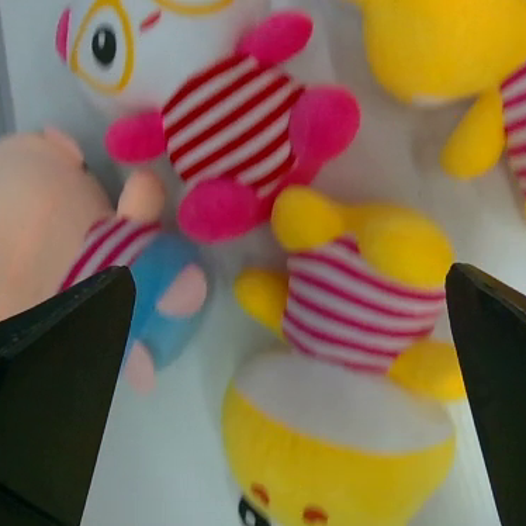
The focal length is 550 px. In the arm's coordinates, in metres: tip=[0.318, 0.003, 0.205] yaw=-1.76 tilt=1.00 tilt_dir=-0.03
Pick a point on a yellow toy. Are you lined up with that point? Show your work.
Yellow toy: at (478, 4)
Spot straight below the gripper: (354, 276)
Gap right in the picture: about 0.062 m
Gap up in the picture: about 0.120 m
Picture right, in the arm's axes = (cos(yaw), sin(yaw)) = (cos(-1.76), sin(-1.76)) = (-0.188, -0.982)
Picture up, in the arm's axes = (-sin(yaw), cos(yaw)) = (0.982, -0.188)
Move = gap right * picture right + gap up * picture up = 0.062 * (-0.188, -0.982) + 0.120 * (0.982, -0.188) = (0.106, -0.083) m
New position = tip + move = (0.318, 0.003) + (0.106, -0.083) = (0.424, -0.080) m
Distance to move = sqrt(0.106^2 + (-0.083)^2) = 0.135 m
Lined up (within 0.02 m)? 0.135 >= 0.02, so no
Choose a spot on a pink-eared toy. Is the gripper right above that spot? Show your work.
Pink-eared toy: at (172, 40)
Spot straight below the gripper: (354, 276)
Gap right in the picture: about -0.089 m
Gap up in the picture: about 0.121 m
Picture right, in the arm's axes = (cos(yaw), sin(yaw)) = (cos(-1.76), sin(-1.76)) = (-0.188, -0.982)
Picture up, in the arm's axes = (-sin(yaw), cos(yaw)) = (0.982, -0.188)
Move = gap right * picture right + gap up * picture up = -0.089 * (-0.188, -0.982) + 0.121 * (0.982, -0.188) = (0.136, 0.065) m
New position = tip + move = (0.318, 0.003) + (0.136, 0.065) = (0.454, 0.068) m
Distance to move = sqrt(0.136^2 + 0.065^2) = 0.151 m
Lined up (within 0.02 m)? 0.151 >= 0.02, so no
